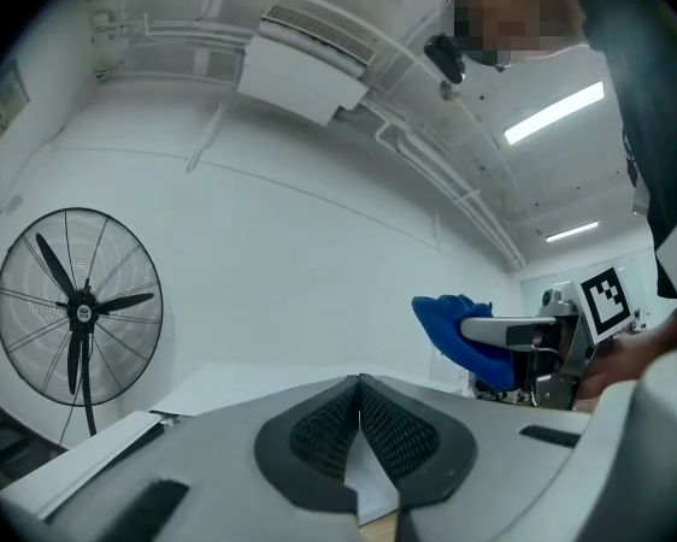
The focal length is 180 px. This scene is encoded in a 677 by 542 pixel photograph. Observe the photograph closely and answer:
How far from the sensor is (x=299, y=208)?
134.9 centimetres

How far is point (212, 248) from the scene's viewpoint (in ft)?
3.283

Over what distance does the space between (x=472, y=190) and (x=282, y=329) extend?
8.366 ft

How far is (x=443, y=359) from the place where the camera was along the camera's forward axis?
1478 mm

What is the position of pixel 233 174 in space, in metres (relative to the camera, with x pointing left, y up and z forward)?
(0.768, 0.711, 1.169)

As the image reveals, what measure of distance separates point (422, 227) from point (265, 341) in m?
2.055

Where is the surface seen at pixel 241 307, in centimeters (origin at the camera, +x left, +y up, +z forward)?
(57.2, -20.9, 99.8)

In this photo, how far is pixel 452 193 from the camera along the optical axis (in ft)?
6.406

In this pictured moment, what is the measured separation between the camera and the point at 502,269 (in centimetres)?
351.7

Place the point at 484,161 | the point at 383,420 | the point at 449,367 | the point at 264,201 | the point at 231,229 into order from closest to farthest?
1. the point at 383,420
2. the point at 231,229
3. the point at 264,201
4. the point at 449,367
5. the point at 484,161

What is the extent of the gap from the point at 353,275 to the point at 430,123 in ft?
6.940

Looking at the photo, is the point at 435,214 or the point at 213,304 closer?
the point at 213,304

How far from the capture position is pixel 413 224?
2005mm

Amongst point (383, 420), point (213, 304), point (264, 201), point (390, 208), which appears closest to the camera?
point (383, 420)

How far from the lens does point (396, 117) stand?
1404 millimetres

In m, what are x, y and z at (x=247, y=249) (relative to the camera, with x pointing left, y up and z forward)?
(0.575, 0.138, 1.100)

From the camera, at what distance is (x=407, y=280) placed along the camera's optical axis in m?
1.706

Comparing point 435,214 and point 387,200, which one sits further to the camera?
point 435,214

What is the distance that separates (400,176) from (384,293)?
1591mm

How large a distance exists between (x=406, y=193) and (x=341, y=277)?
150.6 cm

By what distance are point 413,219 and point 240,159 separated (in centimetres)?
184.6

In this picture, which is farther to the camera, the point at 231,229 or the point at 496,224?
the point at 496,224

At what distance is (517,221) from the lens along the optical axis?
9.618ft
